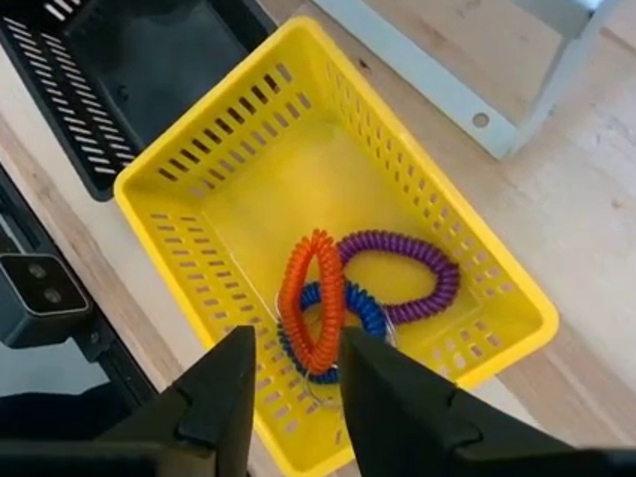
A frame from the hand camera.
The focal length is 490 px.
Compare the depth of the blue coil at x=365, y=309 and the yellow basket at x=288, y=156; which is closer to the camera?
In this photo, of the blue coil at x=365, y=309 and the yellow basket at x=288, y=156, the one closer to the camera is the blue coil.
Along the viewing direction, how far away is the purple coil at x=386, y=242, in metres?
The purple coil at x=386, y=242 appears at a camera distance of 0.226 m.
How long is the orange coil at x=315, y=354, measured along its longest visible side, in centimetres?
In the real world, the longest dimension of the orange coil at x=315, y=354 is about 6.3 cm.
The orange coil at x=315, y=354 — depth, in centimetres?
The z-distance from the camera to the orange coil at x=315, y=354 is 22.0 cm.
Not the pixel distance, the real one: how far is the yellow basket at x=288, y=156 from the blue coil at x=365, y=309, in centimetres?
The segment joining the yellow basket at x=288, y=156 and the blue coil at x=365, y=309 has a length of 8.9 cm.
